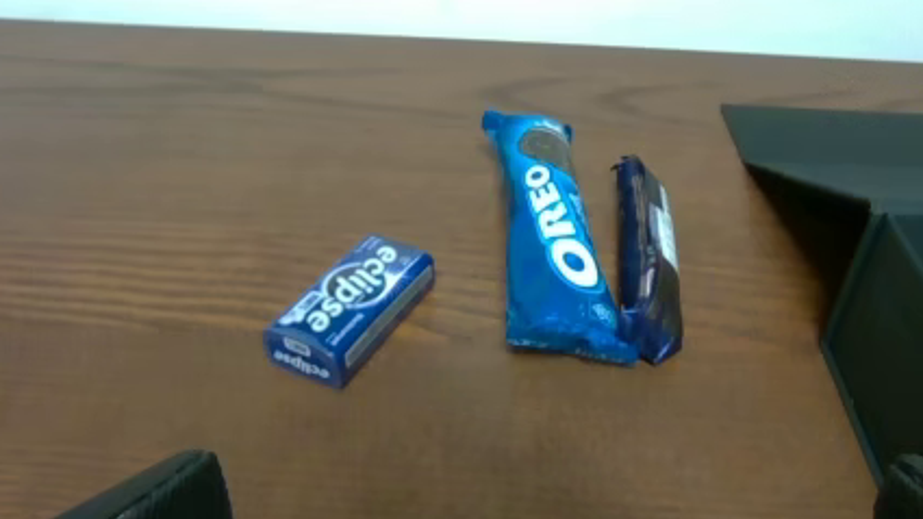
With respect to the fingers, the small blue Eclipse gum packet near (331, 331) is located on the left.
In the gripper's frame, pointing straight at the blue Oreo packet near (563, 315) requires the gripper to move down.
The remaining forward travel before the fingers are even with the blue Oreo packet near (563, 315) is 185 millimeters.
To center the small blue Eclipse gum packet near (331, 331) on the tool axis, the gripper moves 90 millimeters left and 91 millimeters down.
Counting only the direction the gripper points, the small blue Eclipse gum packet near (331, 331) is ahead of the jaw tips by 177 millimeters.
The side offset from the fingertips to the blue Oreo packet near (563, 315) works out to 7 millimeters right.
